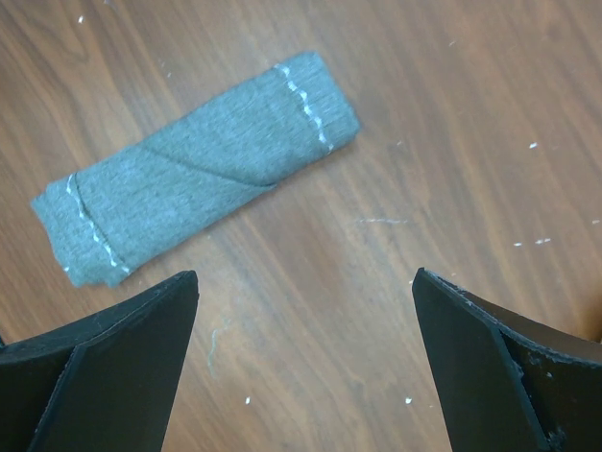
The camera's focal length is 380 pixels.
The camera sees the spot at pixel (35, 394) at a depth of 6 cm.
The z-distance from the camera to the spot at pixel (391, 300) is 32 cm.
The spot at pixel (45, 107) has a depth from the camera of 32 cm.
